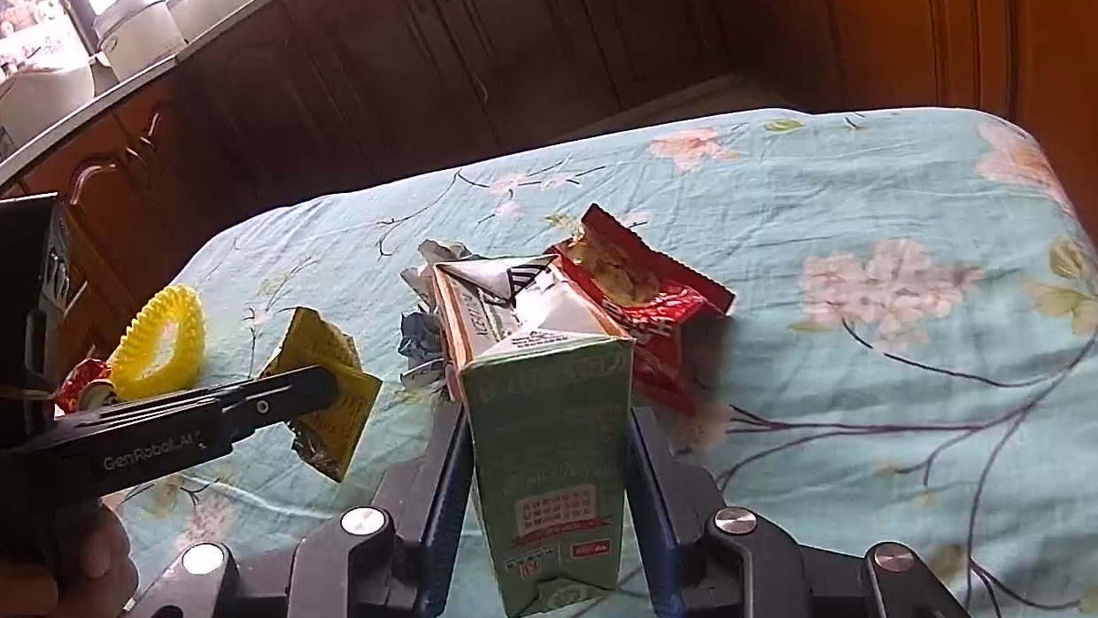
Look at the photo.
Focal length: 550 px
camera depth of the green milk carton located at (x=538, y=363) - 3.9 inches.
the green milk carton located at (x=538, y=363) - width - 1.2 inches.
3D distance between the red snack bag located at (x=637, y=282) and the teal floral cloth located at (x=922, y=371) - 4.7 inches.
